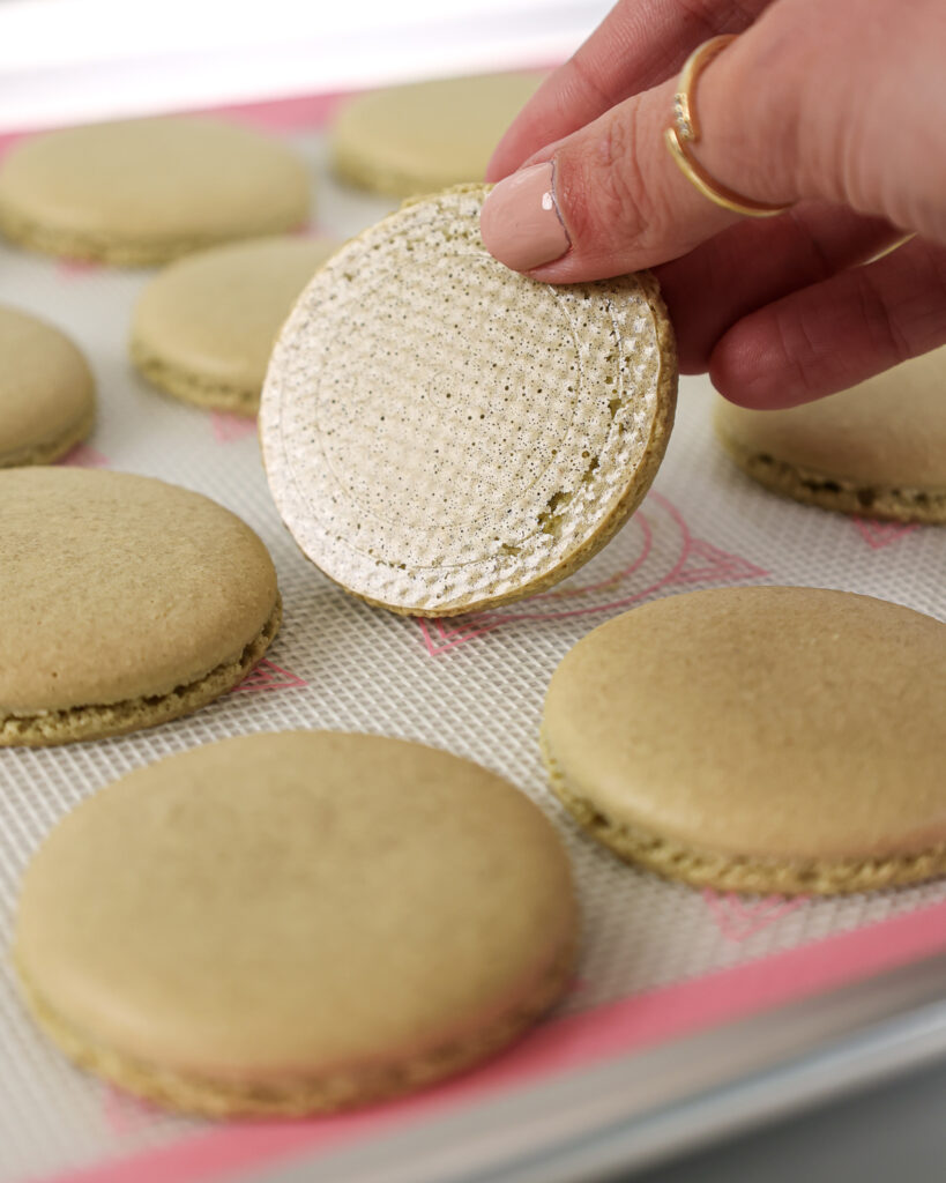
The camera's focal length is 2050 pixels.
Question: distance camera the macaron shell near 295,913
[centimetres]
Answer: 24 centimetres

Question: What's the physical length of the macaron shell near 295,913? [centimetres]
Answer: 6 centimetres

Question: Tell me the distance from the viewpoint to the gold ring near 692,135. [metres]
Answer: 0.26 metres

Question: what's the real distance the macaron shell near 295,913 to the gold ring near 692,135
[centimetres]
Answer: 11 centimetres

